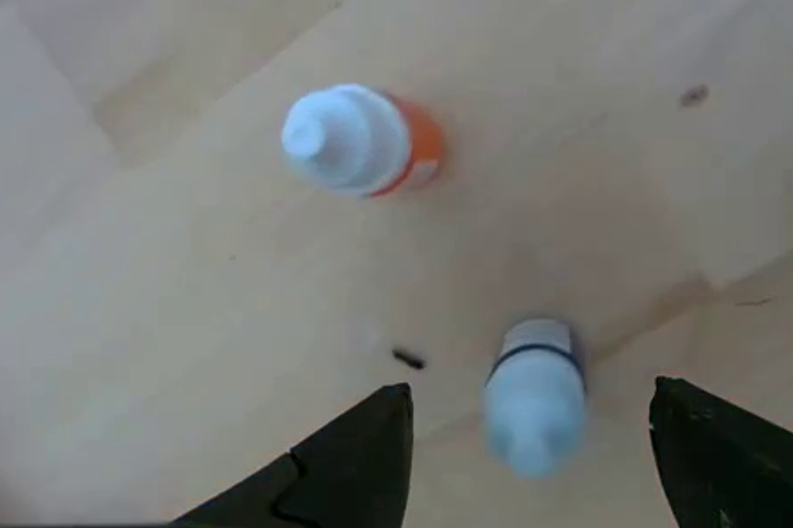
**Turned a quarter turn counterclockwise, would the tiny white bottle at <534, 385> sit above the white cap at <346, 135> in the picture?
A) yes
B) no**
A) yes

**If the tiny white bottle at <534, 385> were packed so it is in the same image column as the white cap at <346, 135>, would that mean pushing it right?
A) yes
B) no**
B) no

**Trimming the picture strip by strip from its bottom, does the white cap at <346, 135> survive longer than the tiny white bottle at <534, 385>?
A) no
B) yes**
B) yes

